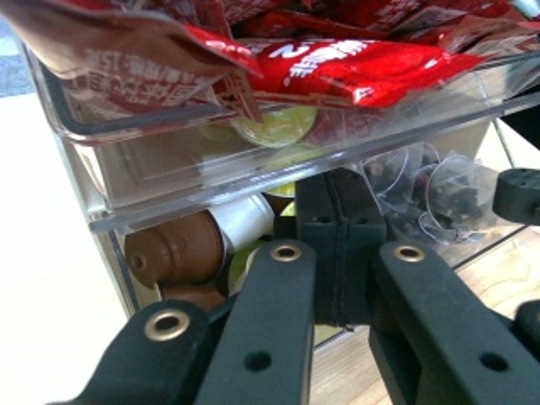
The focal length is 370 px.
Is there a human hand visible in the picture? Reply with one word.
No
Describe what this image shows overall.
A dark gripper with metal-ringed holes reaches toward a clear plastic organizer. The upper tier holds shiny red packets with white printing, while brown and yellow-green capsules and some small clear plastic items sit below.
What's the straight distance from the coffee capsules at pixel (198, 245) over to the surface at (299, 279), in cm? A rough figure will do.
~13 cm
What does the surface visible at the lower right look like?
It is a light surface with a wood-grain look.
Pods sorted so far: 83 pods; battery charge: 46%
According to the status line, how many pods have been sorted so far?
So far, 83 pods have been sorted.
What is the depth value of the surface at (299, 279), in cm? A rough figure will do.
~7 cm
